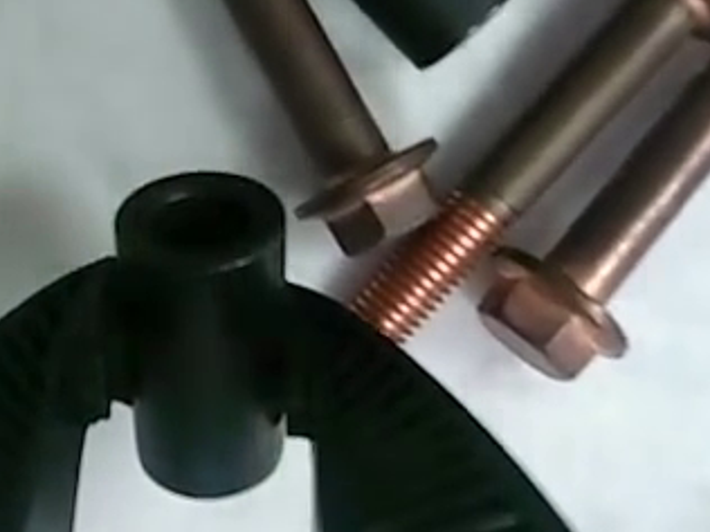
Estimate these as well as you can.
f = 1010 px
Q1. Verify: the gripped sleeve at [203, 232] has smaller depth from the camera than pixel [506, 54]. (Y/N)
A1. Y

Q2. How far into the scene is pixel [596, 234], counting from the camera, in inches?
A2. Estimated at 5.5 in.

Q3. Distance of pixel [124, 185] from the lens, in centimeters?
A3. Roughly 14.2 cm from the viewpoint.

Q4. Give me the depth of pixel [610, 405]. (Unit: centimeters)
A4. Its depth is about 15.1 cm.

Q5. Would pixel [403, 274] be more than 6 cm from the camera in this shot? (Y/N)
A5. Y

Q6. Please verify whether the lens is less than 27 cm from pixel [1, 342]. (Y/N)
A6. Y

